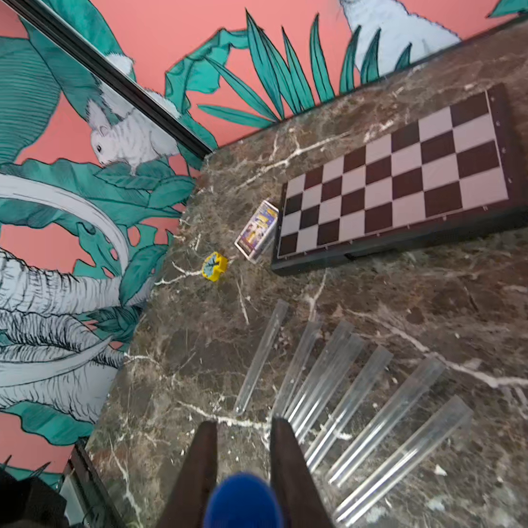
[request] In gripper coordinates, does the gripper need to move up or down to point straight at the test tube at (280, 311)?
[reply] down
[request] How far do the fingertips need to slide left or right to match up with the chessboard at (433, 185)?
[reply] right by 19.6 cm
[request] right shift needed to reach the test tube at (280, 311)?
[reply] yes
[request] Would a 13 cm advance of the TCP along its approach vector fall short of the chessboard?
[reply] yes
